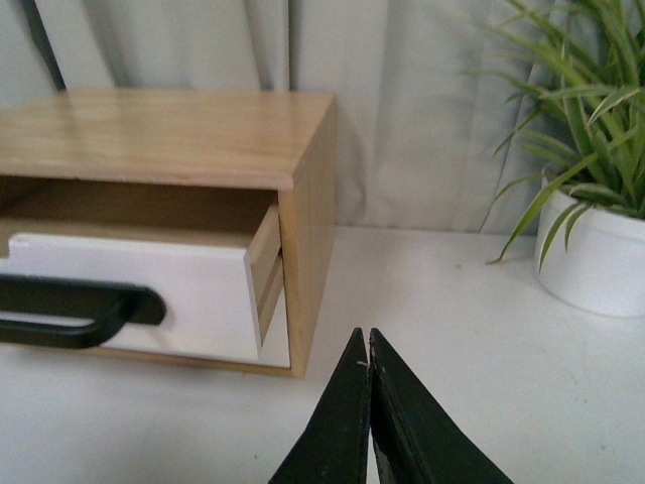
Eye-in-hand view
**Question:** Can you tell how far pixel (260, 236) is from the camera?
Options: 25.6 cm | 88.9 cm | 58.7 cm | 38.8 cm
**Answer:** 25.6 cm

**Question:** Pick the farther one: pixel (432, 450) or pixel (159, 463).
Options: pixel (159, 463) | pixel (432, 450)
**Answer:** pixel (159, 463)

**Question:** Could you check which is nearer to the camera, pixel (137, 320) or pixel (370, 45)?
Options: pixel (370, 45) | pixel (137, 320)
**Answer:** pixel (137, 320)

